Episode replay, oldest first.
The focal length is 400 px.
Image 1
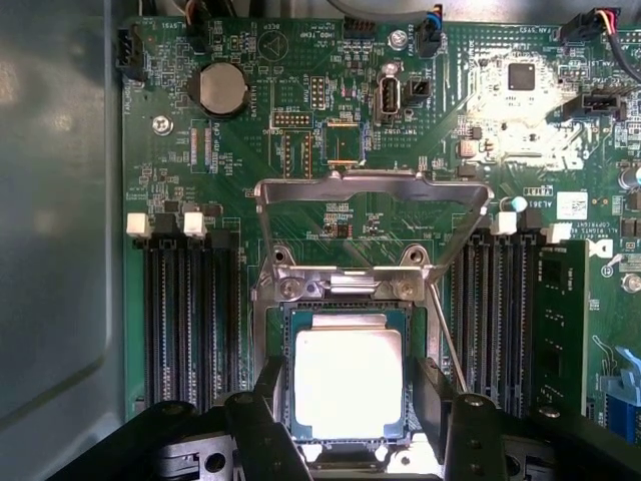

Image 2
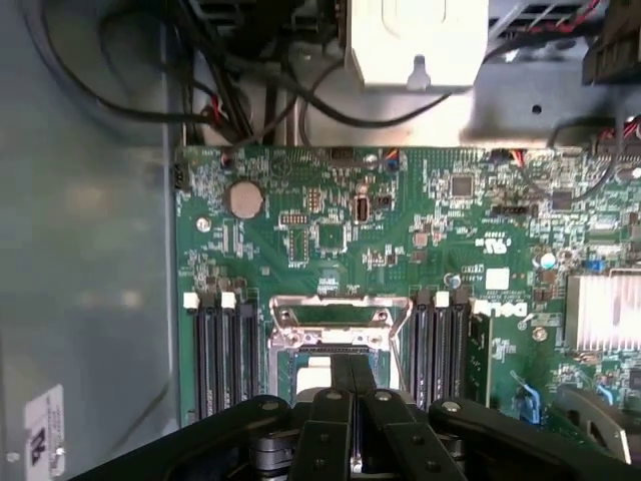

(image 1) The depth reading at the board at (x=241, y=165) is 6.3 in.
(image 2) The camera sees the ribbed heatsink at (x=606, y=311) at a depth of 8.6 in.
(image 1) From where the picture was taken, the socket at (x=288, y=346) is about 6.2 in away.
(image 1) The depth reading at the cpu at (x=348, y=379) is 6.1 in.
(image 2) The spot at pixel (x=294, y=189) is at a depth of 8.9 in.
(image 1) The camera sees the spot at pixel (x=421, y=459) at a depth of 6.3 in.
